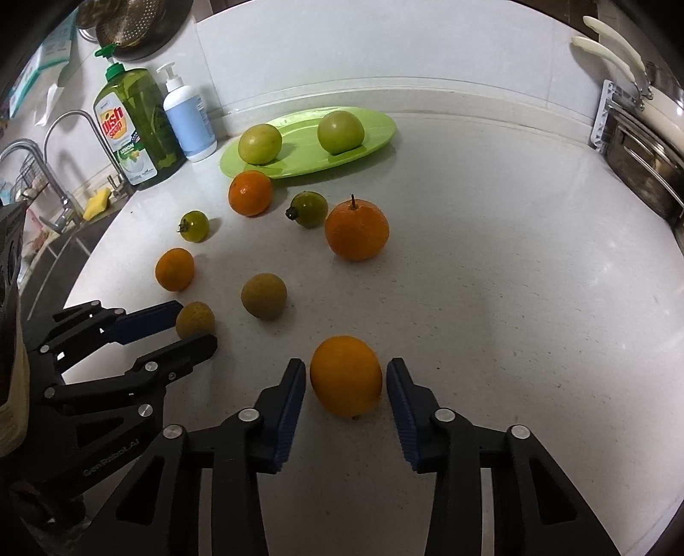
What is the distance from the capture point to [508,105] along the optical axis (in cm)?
29.5

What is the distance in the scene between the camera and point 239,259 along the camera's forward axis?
0.193m

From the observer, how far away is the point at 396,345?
140 millimetres

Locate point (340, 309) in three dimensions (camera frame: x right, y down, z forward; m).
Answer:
(-0.003, 0.009, 0.158)

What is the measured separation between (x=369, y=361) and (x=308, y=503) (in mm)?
79

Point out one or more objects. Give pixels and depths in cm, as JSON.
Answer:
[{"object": "orange", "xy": [345, 375], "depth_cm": 10.3}]

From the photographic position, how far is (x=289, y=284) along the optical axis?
173 millimetres

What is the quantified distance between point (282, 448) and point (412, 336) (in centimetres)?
9.4

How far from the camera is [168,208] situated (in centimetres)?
27.0

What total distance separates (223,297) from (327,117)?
208 millimetres

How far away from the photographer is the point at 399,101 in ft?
1.080

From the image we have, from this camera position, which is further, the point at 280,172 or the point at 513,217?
the point at 280,172

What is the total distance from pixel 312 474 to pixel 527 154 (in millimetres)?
408

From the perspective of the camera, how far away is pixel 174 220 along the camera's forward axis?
0.814ft

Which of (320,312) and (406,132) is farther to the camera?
(406,132)

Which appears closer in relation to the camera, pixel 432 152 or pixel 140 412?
pixel 140 412

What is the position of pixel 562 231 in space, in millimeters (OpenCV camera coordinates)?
(196, -57, 174)

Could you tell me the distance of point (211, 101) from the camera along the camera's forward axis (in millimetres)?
329
